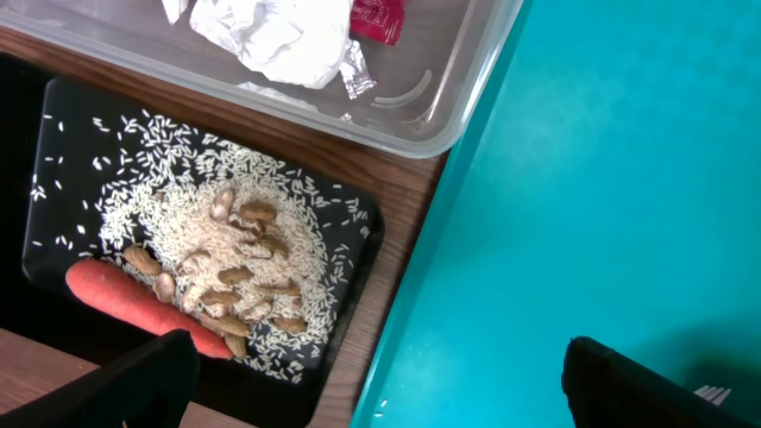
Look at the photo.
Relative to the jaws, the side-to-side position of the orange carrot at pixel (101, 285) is twenty centimetres to the left.
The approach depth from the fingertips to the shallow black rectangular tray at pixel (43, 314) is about sixteen centimetres.
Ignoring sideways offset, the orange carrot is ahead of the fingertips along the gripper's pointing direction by sixteen centimetres.
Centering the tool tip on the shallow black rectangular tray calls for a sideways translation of twenty-six centimetres to the left.
